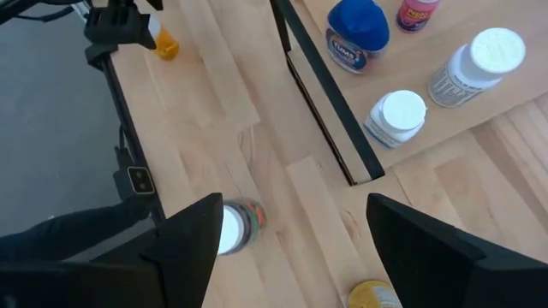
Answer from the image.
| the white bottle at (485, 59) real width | 0.047 m |
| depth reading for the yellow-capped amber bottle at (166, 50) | 0.443 m |
